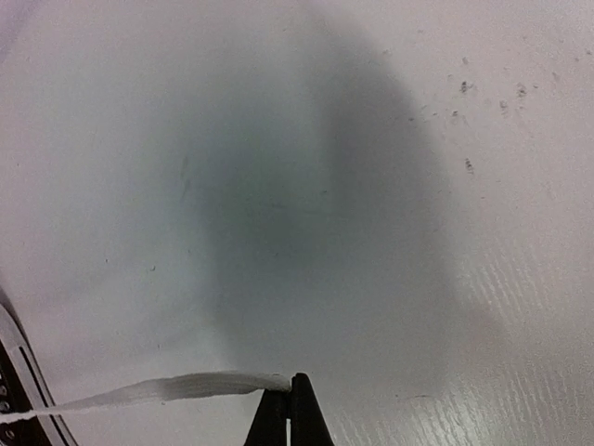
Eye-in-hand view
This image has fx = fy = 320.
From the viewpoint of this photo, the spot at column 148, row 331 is 0.16 m away.
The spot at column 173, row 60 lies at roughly 0.16 m from the camera.
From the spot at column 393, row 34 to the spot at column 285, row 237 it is 0.10 m.
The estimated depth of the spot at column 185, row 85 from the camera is 0.16 m.
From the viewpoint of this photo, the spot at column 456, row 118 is 0.11 m away.
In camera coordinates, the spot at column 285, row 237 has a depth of 0.13 m.
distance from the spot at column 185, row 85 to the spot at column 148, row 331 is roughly 0.14 m
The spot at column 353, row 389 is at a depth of 0.12 m.
